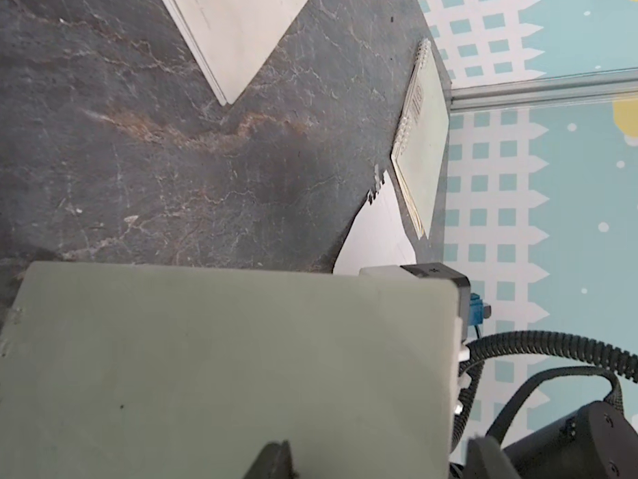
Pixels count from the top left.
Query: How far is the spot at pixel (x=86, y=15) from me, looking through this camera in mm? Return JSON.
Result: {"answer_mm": 191}
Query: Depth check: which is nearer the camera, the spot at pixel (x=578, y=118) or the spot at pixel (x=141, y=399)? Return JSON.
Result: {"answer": "spot at pixel (x=141, y=399)"}
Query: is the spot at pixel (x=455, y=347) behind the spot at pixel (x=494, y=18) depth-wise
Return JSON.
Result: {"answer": false}
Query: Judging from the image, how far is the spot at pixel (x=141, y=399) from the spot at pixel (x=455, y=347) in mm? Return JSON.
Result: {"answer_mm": 86}
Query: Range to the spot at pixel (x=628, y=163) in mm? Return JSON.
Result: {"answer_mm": 689}
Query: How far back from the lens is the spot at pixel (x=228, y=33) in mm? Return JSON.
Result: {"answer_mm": 255}
